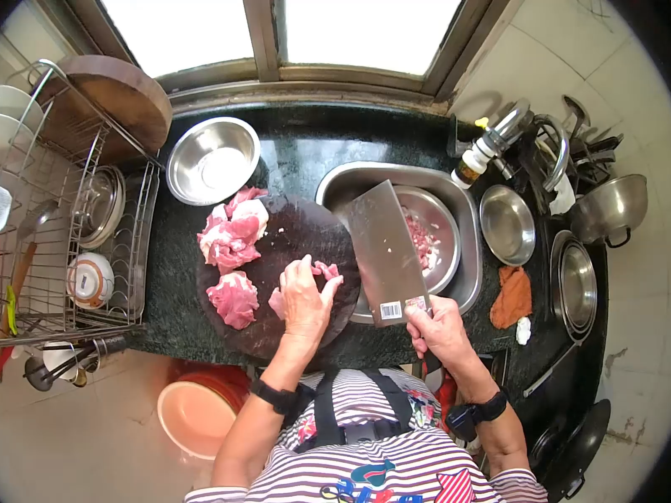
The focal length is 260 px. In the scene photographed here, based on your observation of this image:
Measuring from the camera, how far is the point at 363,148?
1.847 feet

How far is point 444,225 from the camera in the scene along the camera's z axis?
73.3cm

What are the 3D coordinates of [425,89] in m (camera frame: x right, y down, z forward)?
(0.209, -0.366, 0.475)

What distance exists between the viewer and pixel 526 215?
1.802 ft

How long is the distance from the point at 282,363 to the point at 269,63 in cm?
54.1

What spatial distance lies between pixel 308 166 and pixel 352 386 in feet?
1.447

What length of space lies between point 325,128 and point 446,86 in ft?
1.006

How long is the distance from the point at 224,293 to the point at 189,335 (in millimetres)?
154

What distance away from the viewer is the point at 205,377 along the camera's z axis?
87.7 cm

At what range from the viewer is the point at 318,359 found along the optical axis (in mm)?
481

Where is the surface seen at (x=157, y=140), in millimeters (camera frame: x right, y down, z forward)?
(-355, -234, 397)

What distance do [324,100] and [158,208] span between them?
44.8 cm

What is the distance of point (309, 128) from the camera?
0.546 m

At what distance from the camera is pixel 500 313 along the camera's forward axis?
1.689 feet

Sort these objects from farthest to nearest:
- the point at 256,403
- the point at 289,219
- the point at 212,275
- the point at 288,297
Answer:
1. the point at 289,219
2. the point at 212,275
3. the point at 288,297
4. the point at 256,403

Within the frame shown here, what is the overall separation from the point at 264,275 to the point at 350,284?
6.19 inches

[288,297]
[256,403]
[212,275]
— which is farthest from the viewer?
[212,275]

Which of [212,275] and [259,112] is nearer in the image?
[212,275]

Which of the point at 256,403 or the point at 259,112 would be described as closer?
the point at 256,403

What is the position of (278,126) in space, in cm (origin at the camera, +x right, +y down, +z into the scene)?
(-12.6, -29.2, 53.9)

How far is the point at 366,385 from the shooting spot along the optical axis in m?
0.372

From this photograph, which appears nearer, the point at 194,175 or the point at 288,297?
the point at 288,297

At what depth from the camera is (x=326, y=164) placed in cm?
54.5
